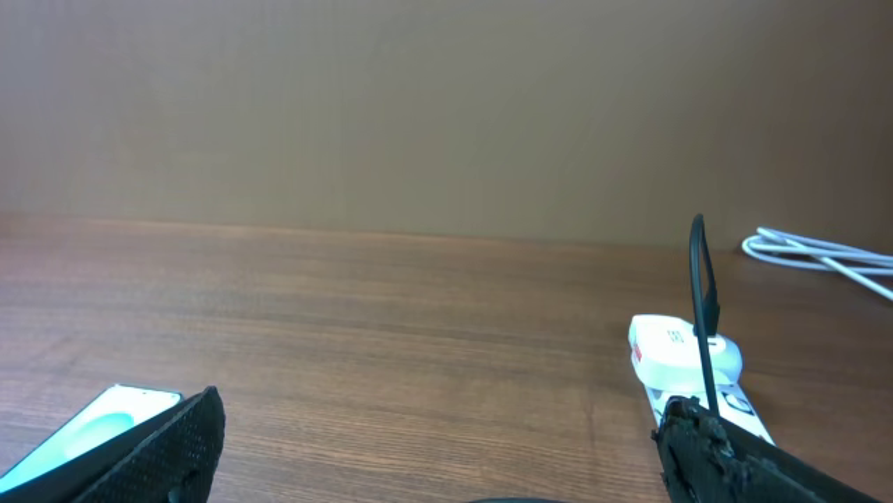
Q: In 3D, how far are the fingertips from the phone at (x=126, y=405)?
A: I estimate 35.3 centimeters.
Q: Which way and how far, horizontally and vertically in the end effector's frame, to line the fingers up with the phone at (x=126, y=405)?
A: You'd move 24.1 centimeters to the left and 17.8 centimeters down.
